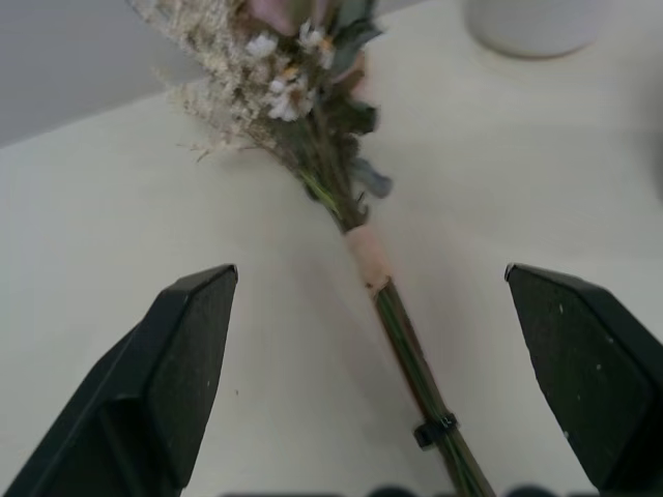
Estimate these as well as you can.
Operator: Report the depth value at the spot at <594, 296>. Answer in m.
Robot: Roughly 0.07 meters from the viewpoint.
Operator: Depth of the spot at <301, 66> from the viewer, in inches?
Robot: I'd say 7 inches.
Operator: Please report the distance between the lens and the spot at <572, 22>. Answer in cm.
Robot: About 23 centimeters.
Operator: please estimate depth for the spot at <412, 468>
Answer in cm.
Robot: I'd say 17 centimeters.
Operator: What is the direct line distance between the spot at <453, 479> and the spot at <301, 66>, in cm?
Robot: It comes to 18 centimeters.
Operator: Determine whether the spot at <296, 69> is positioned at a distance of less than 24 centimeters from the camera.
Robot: yes
